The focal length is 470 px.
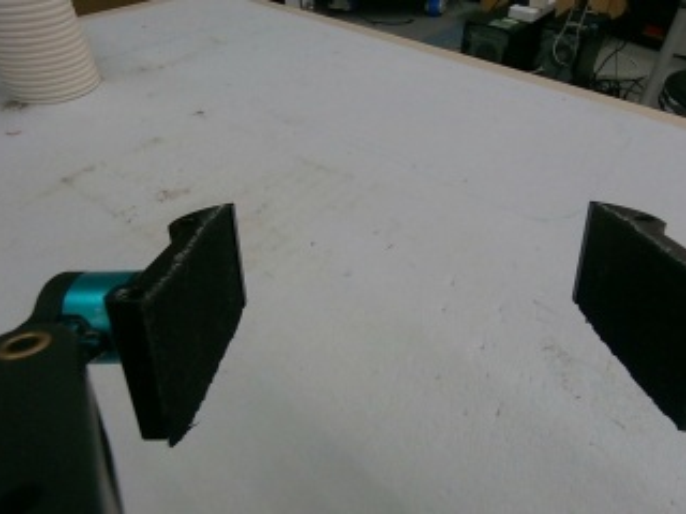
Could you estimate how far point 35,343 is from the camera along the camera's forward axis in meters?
0.070

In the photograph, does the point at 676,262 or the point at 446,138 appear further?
the point at 446,138

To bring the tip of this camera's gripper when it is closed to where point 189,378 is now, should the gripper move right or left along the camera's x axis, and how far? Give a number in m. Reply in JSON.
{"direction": "left", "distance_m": 0.043}

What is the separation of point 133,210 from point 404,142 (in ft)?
0.635

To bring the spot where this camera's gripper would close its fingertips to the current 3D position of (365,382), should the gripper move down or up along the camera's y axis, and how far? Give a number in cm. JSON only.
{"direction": "down", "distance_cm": 4.8}

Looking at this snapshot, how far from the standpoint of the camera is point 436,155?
13.34 inches

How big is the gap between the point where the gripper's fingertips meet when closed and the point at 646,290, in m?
0.050

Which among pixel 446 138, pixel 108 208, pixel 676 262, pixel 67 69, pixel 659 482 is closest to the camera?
pixel 676 262

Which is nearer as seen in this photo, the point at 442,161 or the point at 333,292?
the point at 333,292

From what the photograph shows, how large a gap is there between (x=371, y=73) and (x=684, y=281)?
1.379 feet

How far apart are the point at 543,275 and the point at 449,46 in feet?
8.653

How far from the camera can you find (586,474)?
172 mm

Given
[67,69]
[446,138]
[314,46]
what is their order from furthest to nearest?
[314,46], [67,69], [446,138]

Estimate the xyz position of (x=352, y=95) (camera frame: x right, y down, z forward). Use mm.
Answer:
(9, -144, 415)

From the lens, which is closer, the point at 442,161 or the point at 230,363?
the point at 230,363

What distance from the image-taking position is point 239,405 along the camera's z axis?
7.72 inches

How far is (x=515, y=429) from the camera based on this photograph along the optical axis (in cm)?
18.5

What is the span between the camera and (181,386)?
0.082 metres

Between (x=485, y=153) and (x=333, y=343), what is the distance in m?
0.204

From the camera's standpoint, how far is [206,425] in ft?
0.625

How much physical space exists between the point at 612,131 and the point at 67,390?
41.4 cm

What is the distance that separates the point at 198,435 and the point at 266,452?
0.029m

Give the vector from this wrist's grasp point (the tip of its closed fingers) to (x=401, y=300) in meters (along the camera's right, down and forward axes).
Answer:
(0.014, 0.016, 0.125)

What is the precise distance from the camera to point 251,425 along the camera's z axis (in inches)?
7.49

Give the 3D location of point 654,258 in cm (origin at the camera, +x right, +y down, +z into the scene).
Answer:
(5.8, 0.0, 8.3)

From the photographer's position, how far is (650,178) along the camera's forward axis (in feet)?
1.034

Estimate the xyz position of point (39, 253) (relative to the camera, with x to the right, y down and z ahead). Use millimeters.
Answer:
(-167, -2, 267)
